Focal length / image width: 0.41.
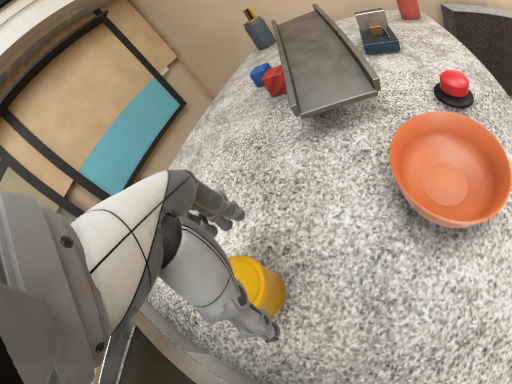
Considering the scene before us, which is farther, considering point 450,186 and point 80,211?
point 80,211

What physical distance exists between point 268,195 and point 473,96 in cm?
40.6

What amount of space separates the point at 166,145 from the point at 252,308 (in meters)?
1.337

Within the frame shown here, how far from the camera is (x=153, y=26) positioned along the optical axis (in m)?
1.019

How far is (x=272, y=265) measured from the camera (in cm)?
25.6

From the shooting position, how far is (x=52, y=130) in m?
0.646

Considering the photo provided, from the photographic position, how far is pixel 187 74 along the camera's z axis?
1350mm

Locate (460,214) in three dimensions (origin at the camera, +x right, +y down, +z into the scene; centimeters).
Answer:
(21.6, 2.4, 14.6)

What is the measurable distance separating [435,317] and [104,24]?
169.5 cm

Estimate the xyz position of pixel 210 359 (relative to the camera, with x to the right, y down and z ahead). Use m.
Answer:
(-0.056, 0.208, 0.198)

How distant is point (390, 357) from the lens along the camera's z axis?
12.7cm

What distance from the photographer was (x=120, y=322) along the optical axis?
0.049 meters

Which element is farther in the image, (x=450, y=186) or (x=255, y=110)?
(x=255, y=110)

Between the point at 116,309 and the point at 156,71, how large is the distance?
1465 mm

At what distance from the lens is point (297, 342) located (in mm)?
184

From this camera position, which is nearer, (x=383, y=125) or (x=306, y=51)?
(x=383, y=125)

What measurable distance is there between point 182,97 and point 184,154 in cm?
99.3

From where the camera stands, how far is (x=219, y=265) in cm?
8.9

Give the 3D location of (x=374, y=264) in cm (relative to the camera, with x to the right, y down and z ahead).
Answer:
(12.7, 7.8, 19.1)

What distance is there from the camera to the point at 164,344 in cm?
21.0

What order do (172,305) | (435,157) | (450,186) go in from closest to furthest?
1. (450,186)
2. (435,157)
3. (172,305)

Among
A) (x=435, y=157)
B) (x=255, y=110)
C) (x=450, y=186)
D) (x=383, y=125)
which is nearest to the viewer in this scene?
(x=450, y=186)

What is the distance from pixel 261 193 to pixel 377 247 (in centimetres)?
19.5
